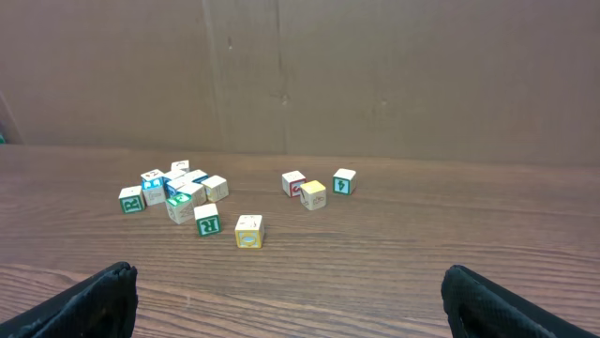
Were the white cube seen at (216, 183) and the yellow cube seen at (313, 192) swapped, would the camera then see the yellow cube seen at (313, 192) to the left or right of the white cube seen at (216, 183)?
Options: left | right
left
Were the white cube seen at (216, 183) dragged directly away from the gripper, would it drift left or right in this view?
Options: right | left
left
